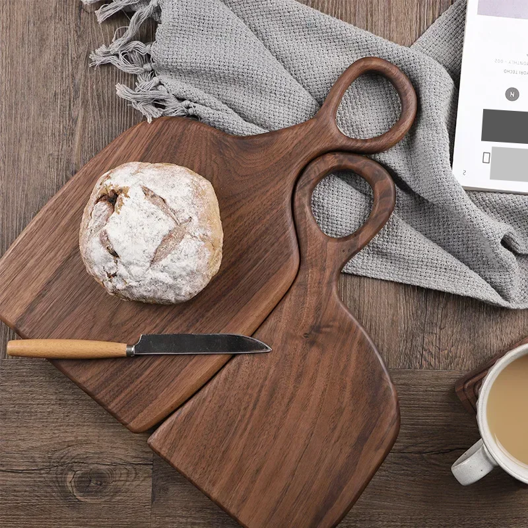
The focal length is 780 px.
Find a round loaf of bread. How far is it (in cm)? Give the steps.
Position in the image: (152, 233)
Opposite edges: (95, 185), (210, 279)
Apparent size = √((210 - 95)² + (279 - 185)²) = 149 px
True size ≈ 12.3 cm
Depth = focal length × true size / apparent size = 780 × 12.3 / 149 = 64.4 cm
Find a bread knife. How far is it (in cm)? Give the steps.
Position in the image: (139, 348)
Opposite edges: (6, 350), (270, 348)
Apparent size = √((270 - 6)² + (350 - 348)²) = 264 px
True size ≈ 22.9 cm
Depth = focal length × true size / apparent size = 780 × 22.9 / 264 = 67.7 cm
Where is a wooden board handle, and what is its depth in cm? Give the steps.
Position in the image: (365, 230)
Opposite edges: (316, 258), (366, 158)
Apparent size = √((366 - 316)² + (258 - 158)²) = 112 px
True size ≈ 10.0 cm
Depth = focal length × true size / apparent size = 780 × 10.0 / 112 = 69.6 cm
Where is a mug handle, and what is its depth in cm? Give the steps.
Position in the image: (473, 464)
Opposite edges: (457, 479), (488, 451)
Apparent size = √((488 - 457)² + (479 - 451)²) = 42 px
True size ≈ 3.4 cm
Depth = focal length × true size / apparent size = 780 × 3.4 / 42 = 63.1 cm
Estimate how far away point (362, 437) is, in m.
0.679
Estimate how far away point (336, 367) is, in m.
0.686
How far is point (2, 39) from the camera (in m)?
0.757
